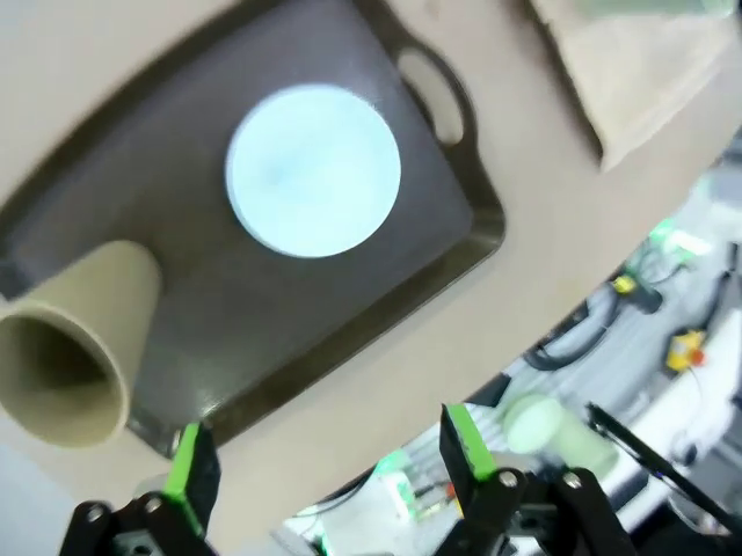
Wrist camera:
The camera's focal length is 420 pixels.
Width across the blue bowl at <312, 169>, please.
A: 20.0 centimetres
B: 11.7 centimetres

B

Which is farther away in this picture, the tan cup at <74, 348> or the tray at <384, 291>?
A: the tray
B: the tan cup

A

